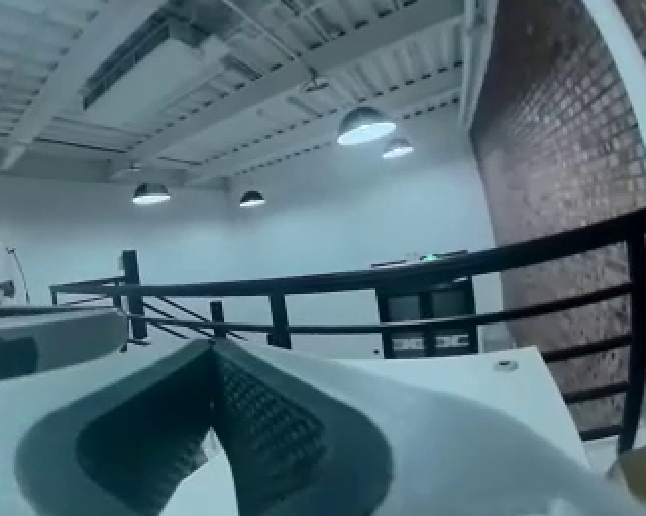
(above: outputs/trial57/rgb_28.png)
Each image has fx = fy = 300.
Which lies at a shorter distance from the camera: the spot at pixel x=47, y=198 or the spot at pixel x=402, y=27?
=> The spot at pixel x=402, y=27
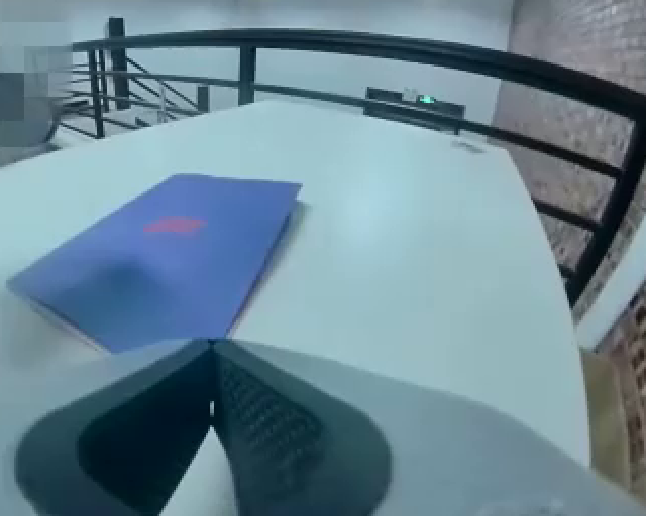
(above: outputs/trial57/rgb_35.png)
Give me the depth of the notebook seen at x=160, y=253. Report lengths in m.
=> 0.19 meters
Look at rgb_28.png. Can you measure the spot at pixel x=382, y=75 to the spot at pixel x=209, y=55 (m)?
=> 2.78 meters
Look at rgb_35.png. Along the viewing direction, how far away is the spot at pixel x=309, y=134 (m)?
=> 0.53 meters
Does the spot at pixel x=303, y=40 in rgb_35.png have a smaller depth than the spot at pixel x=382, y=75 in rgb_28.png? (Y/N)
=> Y
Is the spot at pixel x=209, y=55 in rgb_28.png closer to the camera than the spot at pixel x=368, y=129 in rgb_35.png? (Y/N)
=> N
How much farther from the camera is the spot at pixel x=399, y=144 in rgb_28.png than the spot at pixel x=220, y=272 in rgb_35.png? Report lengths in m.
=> 4.63 meters
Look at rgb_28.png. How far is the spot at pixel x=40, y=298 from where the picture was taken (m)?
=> 3.08 meters
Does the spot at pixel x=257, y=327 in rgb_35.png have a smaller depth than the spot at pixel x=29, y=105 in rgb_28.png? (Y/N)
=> Y
